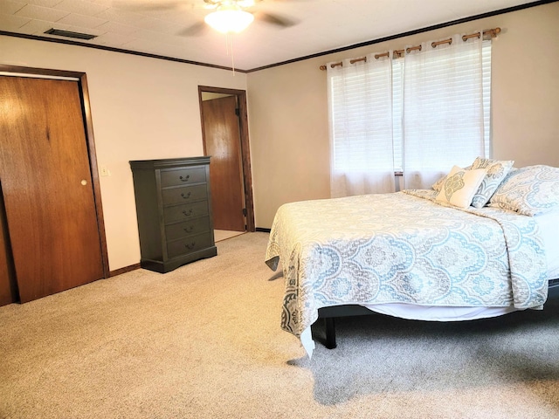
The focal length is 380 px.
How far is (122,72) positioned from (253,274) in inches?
99.9

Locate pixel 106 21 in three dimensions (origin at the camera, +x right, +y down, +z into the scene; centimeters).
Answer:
(-143, -156, 316)

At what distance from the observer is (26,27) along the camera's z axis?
314 centimetres

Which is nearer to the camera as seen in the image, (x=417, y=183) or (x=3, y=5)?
(x=3, y=5)

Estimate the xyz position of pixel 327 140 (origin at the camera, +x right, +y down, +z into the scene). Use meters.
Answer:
(0.61, -0.88, 4.86)

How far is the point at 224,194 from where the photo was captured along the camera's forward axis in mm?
5918

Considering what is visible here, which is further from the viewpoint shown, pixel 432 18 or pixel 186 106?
pixel 186 106

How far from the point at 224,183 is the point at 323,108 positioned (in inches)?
77.3

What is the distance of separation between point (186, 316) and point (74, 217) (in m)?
1.66

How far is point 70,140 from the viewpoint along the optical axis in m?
3.61

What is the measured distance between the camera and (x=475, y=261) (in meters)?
2.08

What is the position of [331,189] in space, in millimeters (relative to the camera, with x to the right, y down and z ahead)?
(650, -246, 4777)

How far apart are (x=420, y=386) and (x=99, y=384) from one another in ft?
5.59

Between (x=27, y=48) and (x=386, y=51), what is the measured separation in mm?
3483

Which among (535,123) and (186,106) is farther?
(186,106)

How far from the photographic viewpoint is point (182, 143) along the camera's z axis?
15.4 ft

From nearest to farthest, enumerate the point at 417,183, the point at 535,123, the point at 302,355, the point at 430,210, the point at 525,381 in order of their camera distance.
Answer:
the point at 525,381
the point at 302,355
the point at 430,210
the point at 535,123
the point at 417,183

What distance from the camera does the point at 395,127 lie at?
13.9 ft

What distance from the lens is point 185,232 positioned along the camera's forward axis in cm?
418

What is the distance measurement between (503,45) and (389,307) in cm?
292

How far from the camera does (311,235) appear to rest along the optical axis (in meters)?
2.14

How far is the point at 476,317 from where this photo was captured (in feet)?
7.01

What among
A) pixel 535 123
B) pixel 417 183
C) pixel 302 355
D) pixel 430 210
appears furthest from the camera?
pixel 417 183
